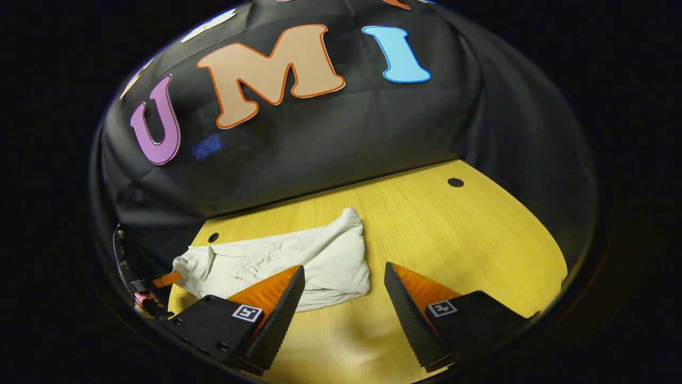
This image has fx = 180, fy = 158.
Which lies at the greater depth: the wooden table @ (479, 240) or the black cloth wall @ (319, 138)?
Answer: black cloth wall
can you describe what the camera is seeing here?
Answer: a two-fingered gripper with black and orange fingers is over a yellowish wooden table, seen through a round fisheye view. a crumpled whitish cloth item lies on the table. behind it is a dark fabric backdrop with big colorful letters on it.
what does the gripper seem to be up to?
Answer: it looks like it's about to handle the whitish cloth on the table, maybe to fold or straighten it.
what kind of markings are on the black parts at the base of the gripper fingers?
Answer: small square black and white tags
